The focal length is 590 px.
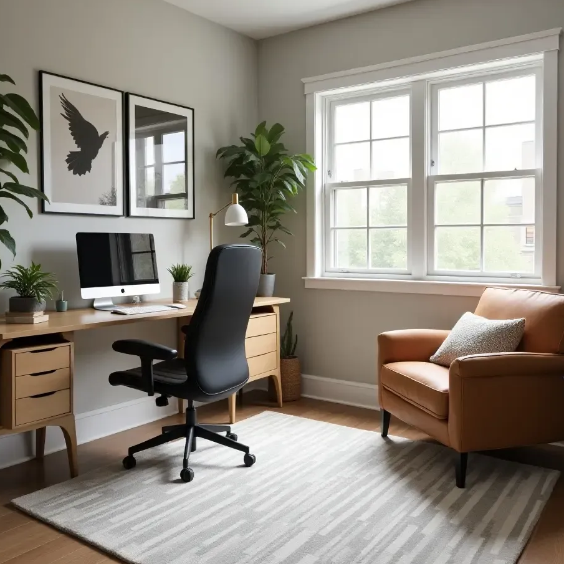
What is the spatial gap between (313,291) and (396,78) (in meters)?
1.62

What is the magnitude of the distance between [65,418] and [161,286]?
1310 millimetres

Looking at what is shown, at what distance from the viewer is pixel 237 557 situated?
2.12 meters

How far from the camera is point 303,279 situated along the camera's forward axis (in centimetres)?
447

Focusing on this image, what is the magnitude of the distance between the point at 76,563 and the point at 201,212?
102 inches

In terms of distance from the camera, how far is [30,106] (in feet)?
9.18

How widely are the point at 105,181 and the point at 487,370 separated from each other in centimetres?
236

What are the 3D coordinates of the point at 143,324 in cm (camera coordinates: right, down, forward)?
(-89, 27, 377)

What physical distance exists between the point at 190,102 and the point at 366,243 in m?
1.60

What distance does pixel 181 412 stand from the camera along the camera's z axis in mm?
4029

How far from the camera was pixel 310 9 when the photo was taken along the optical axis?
4.02 meters

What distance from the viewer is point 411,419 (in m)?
3.08

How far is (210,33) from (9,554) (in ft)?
11.5

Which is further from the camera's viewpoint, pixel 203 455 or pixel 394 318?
pixel 394 318

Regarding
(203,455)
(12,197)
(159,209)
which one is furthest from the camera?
(159,209)

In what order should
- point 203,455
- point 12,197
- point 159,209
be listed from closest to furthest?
point 12,197, point 203,455, point 159,209

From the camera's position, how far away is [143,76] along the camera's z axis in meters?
3.72

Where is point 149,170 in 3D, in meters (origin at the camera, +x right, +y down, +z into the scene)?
(-0.86, -0.72, 3.77)

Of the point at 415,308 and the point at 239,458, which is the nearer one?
the point at 239,458

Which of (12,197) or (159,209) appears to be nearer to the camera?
(12,197)

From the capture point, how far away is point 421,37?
3.85 metres

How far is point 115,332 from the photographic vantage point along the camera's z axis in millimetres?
3607

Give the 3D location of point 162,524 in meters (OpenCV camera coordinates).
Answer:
(-0.48, 0.96, 2.36)
